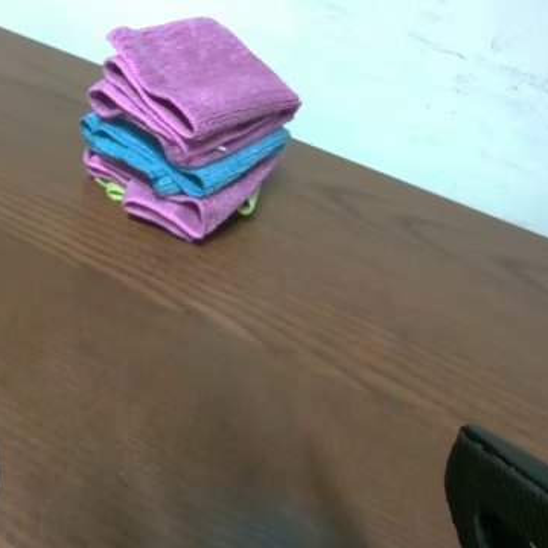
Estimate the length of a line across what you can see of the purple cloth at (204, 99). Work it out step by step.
Physical size ≈ 13.7 cm
Opposite edges: (108, 35), (261, 137)
Size in the image = √((261 − 108)² + (137 − 35)²) = 184 px
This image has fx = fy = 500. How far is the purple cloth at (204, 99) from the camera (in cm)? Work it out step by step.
Distance from the camera = focal length × physical size / size in the image = 500 × 13.7 / 184 = 37.2 cm
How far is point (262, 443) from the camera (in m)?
0.275
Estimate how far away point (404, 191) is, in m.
0.570
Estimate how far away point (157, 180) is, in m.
0.357
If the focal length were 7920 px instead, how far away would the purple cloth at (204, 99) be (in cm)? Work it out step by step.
Distance from the camera = focal length × physical size / size in the image = 7920 × 13.7 / 184 = 589.7 cm
